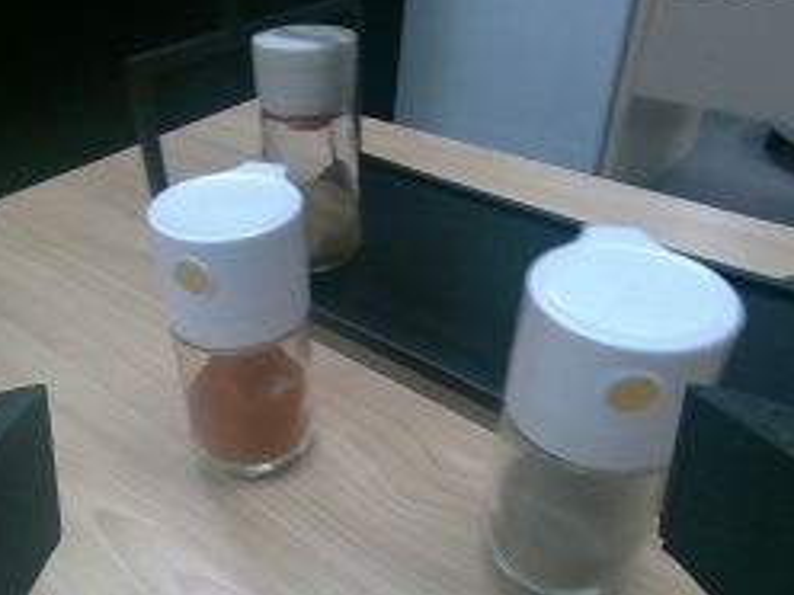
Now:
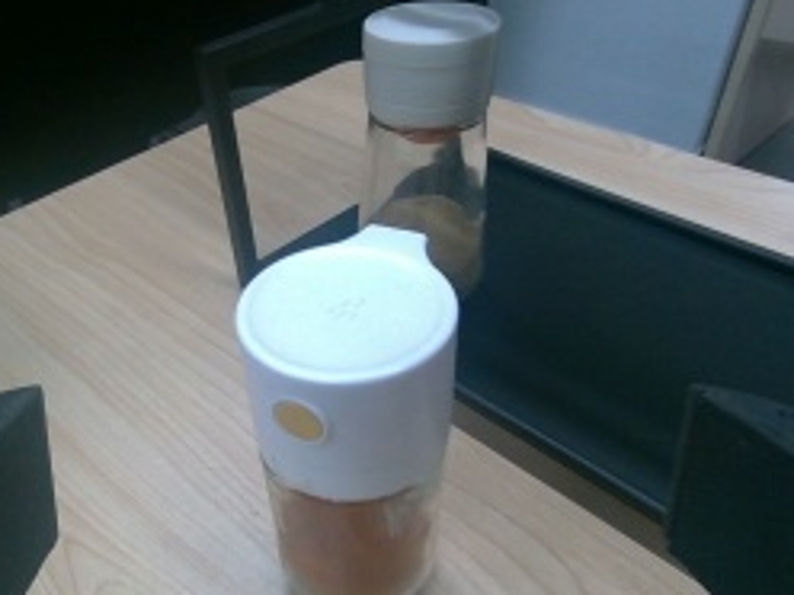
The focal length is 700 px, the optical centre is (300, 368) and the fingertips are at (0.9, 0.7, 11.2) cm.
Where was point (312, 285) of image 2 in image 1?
[203, 195]
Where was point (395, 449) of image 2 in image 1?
[266, 298]
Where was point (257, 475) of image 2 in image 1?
[176, 388]
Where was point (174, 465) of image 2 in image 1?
[107, 388]
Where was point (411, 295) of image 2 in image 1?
[273, 197]
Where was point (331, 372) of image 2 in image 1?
[212, 236]
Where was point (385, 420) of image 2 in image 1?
[256, 272]
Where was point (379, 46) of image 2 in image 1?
[263, 53]
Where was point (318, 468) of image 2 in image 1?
[207, 319]
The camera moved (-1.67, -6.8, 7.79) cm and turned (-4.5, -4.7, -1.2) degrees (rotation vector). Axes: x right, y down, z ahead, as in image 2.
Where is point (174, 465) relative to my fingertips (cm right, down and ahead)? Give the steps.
Match in image 1: (107, 388)
Lens distortion: small
With the camera's turn undone = (107, 388) rotated by (4.5, 4.7, 1.2) degrees = (168, 330)
Disparity in y = 330 − 465 = -135 px
Pixels from centre = 330 − 368 = -38 px
Depth = (focal length × move down − pixels from centre × move ahead) / disparity = (700 × (-6.8) − (-38) × 7.79) / (-135) = (-4760 − (-296.02)) / (-135) = -4463.98 / (-135) = 33.1 cm
Right of the camera = (x − centre x) × depth / focal length = (174 − 300) × 33.1 / 700 = -6.0 cm
Down from the camera = (y − centre y) × depth / focal length = (465 − 368) × 33.1 / 700 = 4.6 cm
From the fingertips = (right, down, depth) − fingertips = (-6.0, 4.6, 33.1) − (0.9, 0.7, 11.2) = (-6.9, 3.9, 21.9) cm
Between the fingers? no
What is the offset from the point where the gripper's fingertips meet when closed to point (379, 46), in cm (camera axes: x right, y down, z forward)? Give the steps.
Match in image 1: (263, 53)
Lens distortion: small
With the camera's turn undone = (263, 53) rotated by (4.5, 4.7, 1.2) degrees = (328, -16)
Disparity in y = -16 − 46 = -62 px
Pixels from centre = -16 − 368 = -384 px
Depth = (focal length × move down − pixels from centre × move ahead) / disparity = (700 × (-6.8) − (-384) × 7.79) / (-62) = (-4760 − (-2991.36)) / (-62) = -1768.64 / (-62) = 28.5 cm
Right of the camera = (x − centre x) × depth / focal length = (379 − 300) × 28.5 / 700 = 3.2 cm
Down from the camera = (y − centre y) × depth / focal length = (46 − 368) × 28.5 / 700 = -13.1 cm
From the fingertips = (right, down, depth) − fingertips = (3.2, -13.1, 28.5) − (0.9, 0.7, 11.2) = (2.3, -13.8, 17.3) cm
Between the fingers? no
